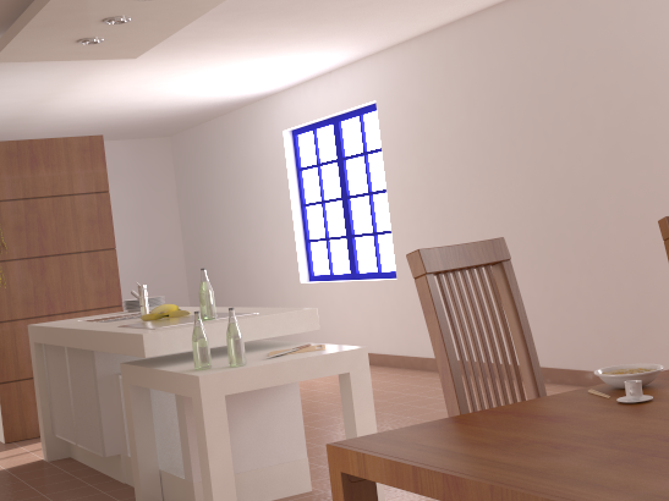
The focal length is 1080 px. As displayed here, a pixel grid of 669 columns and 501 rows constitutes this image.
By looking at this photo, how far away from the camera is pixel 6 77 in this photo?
7630 millimetres

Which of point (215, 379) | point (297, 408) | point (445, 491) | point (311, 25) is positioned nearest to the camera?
point (445, 491)

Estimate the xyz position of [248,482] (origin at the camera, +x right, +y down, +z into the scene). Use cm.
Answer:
(-37, 100, 467)

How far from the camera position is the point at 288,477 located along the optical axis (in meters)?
4.76

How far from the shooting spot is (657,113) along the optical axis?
19.7 feet

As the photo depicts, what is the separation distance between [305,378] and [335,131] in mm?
5348

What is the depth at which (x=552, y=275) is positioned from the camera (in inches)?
274

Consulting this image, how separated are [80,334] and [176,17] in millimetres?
1743

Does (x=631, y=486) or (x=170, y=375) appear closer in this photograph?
(x=631, y=486)

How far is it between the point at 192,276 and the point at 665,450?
36.7ft

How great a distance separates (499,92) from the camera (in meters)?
7.20

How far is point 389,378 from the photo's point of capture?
26.8ft

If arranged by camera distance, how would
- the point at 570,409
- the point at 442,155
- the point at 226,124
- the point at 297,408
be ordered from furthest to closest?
the point at 226,124
the point at 442,155
the point at 297,408
the point at 570,409

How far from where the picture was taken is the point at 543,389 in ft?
8.24

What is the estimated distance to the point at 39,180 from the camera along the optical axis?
7.30 meters

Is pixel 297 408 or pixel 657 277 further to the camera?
pixel 657 277

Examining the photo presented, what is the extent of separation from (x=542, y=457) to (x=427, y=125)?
6467 millimetres

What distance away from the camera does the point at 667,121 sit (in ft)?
19.5

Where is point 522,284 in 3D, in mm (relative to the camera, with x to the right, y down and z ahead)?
(1247, 222, 7218)

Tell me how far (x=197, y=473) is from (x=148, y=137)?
8.43 meters

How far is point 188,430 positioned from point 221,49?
12.1ft

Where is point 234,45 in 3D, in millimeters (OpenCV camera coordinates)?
(-694, -1417, 7464)

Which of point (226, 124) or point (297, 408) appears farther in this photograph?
point (226, 124)
